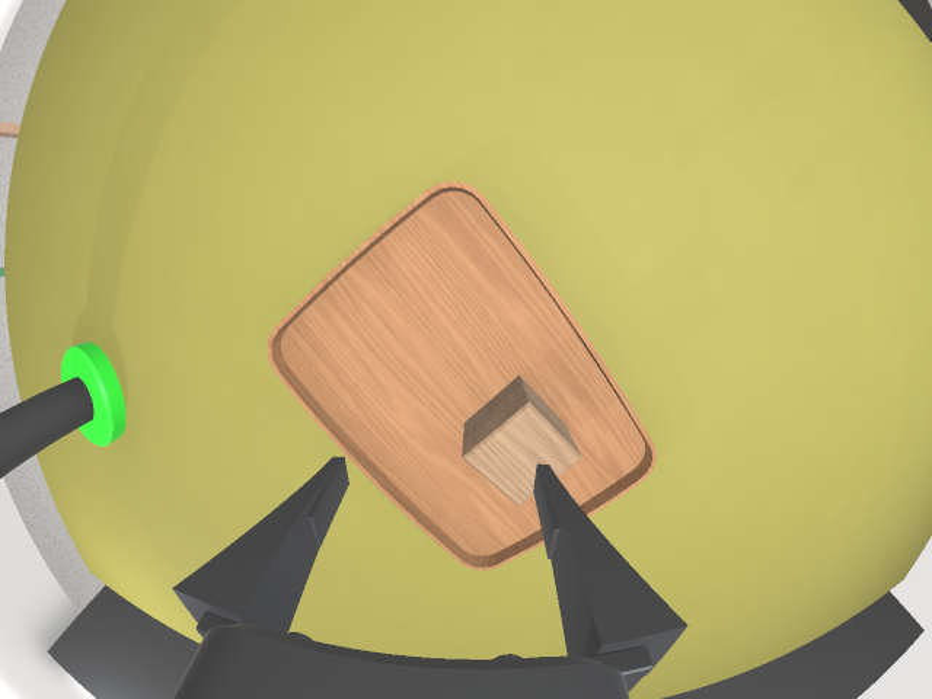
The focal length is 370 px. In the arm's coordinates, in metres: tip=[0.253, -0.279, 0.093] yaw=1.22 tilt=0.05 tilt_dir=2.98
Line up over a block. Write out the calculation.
Block: at (517, 440)
Going straight down, the gripper lands at: (451, 404)
Gap right in the image ≈ 0.030 m
Gap up in the image ≈ -0.001 m
Image right, in the arm's axes = (cos(yaw), sin(yaw)) = (cos(1.22), sin(1.22)) = (0.344, 0.939)
Image up, in the arm's axes = (-sin(yaw), cos(yaw)) = (-0.939, 0.344)
Move = gap right × image right + gap up × image up = 0.030 × (0.344, 0.939) + (-0.001) × (-0.939, 0.344) = (0.011, 0.028) m
Target = tip + move = (0.253, -0.279) + (0.011, 0.028) = (0.264, -0.251) m
Length of the move = √(0.011² + 0.028²) = 0.030 m
Lined up before the move (within 0.02 m)? 0.030 ≥ 0.02, so no
